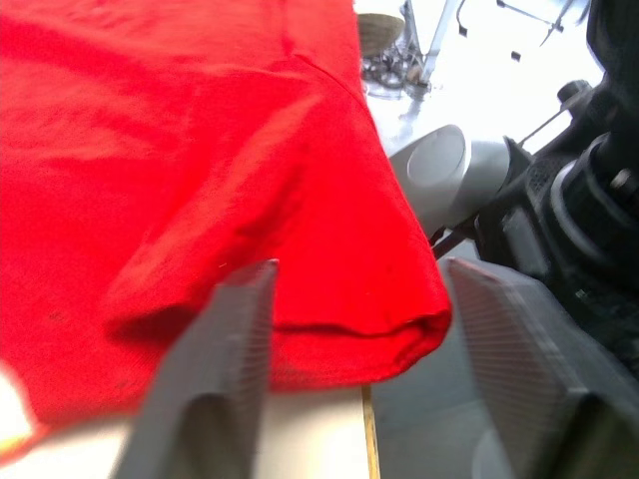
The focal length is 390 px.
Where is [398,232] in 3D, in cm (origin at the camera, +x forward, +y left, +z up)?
(13.2, -2.6, 0.2)

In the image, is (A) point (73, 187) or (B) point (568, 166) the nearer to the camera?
(A) point (73, 187)

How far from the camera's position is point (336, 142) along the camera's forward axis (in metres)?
0.158

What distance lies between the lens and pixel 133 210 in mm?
134

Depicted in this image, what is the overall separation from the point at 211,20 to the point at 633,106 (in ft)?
0.677

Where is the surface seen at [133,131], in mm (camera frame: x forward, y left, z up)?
(157, 75, 43)

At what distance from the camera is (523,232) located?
0.229 meters

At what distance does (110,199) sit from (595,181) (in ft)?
0.702

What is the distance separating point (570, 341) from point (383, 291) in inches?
2.61

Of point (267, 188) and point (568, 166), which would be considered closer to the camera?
point (267, 188)

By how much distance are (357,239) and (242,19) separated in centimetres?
16.0

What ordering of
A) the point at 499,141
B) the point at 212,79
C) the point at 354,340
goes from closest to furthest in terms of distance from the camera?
the point at 354,340 < the point at 212,79 < the point at 499,141

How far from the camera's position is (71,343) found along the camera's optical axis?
106mm

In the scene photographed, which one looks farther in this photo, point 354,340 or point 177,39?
point 177,39

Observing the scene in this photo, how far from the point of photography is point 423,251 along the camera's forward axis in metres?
0.124

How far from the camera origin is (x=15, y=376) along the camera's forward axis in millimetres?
101

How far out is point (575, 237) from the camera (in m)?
0.195

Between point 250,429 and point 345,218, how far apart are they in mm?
88

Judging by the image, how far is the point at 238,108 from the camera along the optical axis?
162mm

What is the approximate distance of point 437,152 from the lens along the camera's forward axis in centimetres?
30.4

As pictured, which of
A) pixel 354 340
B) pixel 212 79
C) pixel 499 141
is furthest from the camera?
pixel 499 141

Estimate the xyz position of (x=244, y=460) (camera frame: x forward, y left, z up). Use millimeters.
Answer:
(66, 13, -38)

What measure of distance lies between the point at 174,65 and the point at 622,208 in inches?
8.43
